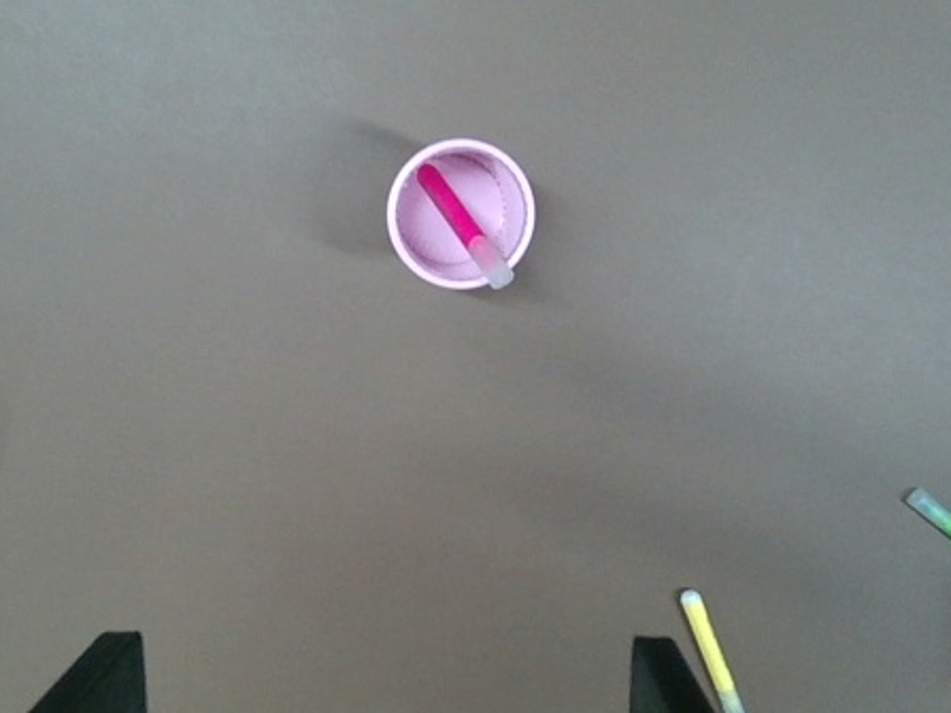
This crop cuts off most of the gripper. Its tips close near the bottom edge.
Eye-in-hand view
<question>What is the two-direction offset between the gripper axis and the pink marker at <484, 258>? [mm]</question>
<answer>36 mm right, 103 mm up</answer>
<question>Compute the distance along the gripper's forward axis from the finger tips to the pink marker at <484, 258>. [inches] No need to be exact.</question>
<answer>Approximately 14 in</answer>
